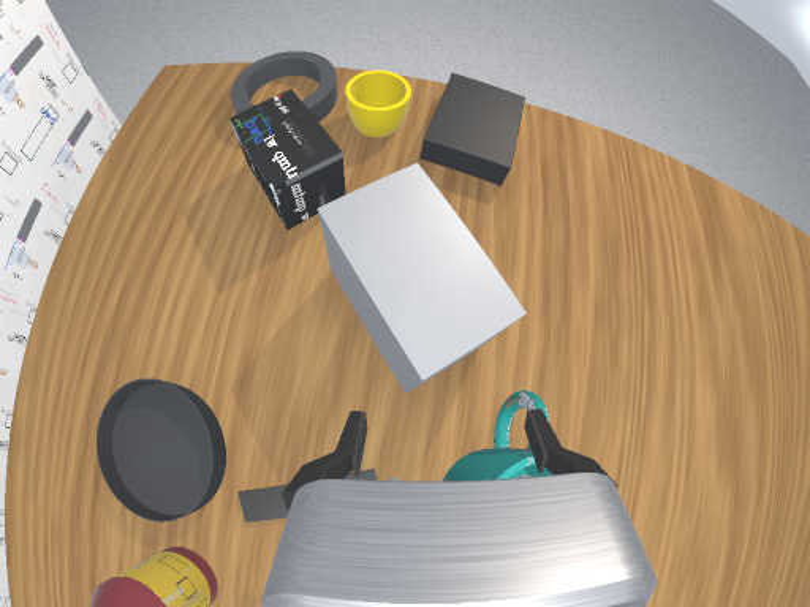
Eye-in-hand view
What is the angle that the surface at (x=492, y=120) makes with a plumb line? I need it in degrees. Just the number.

90

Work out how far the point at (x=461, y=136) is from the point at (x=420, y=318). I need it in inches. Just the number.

7.4

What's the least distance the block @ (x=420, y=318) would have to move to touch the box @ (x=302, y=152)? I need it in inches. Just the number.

1.9

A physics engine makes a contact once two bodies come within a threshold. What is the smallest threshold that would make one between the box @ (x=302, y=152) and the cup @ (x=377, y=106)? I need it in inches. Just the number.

1.6

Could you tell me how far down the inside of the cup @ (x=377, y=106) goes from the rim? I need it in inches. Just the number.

1.5

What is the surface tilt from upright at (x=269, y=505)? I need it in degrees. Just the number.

90

